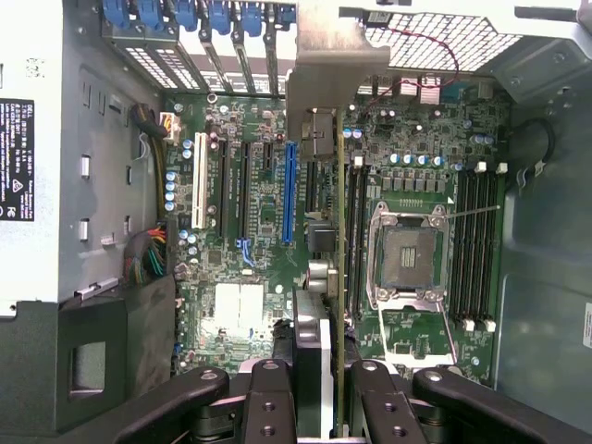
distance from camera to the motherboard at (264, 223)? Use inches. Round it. The motherboard at (264, 223) sits about 13 inches away.
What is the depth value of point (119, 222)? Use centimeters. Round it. Approximately 27 centimeters.
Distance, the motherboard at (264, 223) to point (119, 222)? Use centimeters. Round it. Roughly 12 centimeters.
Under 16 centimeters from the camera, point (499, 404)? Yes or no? yes
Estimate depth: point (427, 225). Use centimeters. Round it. Depth: 34 centimeters.
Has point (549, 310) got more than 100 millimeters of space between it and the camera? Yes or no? yes
